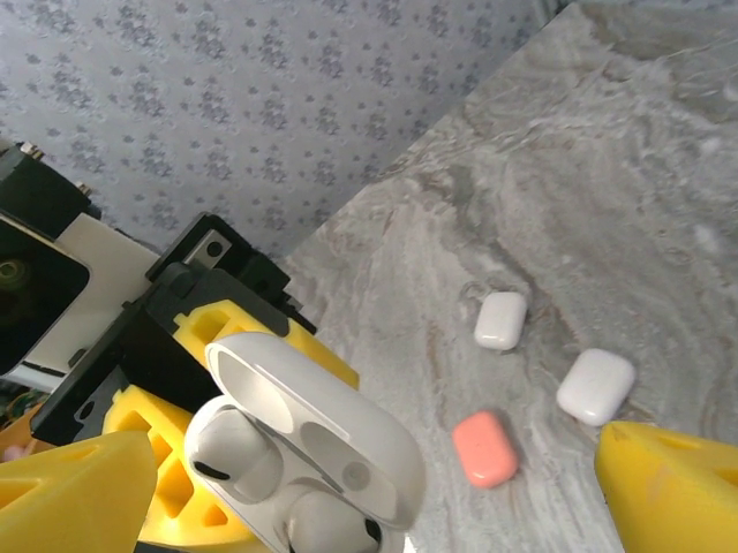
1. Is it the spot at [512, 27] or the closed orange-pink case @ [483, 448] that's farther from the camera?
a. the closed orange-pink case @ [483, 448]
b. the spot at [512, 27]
b
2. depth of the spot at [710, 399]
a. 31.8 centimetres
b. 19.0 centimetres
a
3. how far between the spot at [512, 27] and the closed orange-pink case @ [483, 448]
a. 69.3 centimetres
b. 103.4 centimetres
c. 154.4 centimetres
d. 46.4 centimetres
a
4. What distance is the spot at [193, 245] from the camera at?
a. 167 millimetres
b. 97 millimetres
a
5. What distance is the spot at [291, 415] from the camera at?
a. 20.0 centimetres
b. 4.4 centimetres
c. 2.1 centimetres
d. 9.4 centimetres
d
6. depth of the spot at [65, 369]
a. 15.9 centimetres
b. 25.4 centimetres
a
